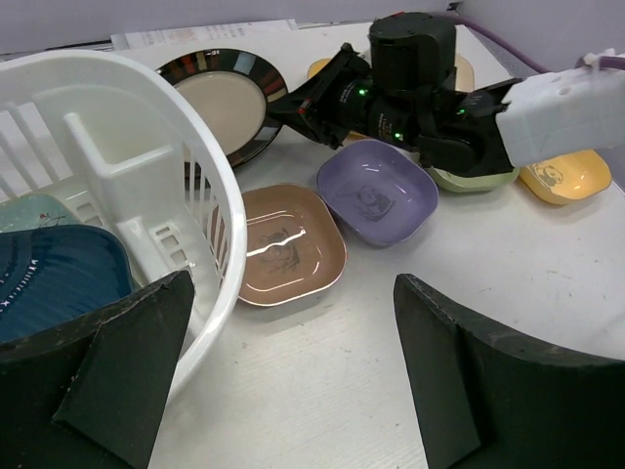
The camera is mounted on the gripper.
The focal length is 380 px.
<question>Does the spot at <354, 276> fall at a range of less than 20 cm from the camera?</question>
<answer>No.</answer>
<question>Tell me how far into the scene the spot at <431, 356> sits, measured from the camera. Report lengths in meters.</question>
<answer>0.104 m from the camera.</answer>
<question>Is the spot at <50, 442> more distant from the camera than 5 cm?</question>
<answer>Yes.</answer>
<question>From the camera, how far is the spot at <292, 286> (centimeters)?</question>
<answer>Looks like 43.8 cm.</answer>
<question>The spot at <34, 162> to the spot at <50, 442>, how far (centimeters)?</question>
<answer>Around 41.4 cm, point to point.</answer>
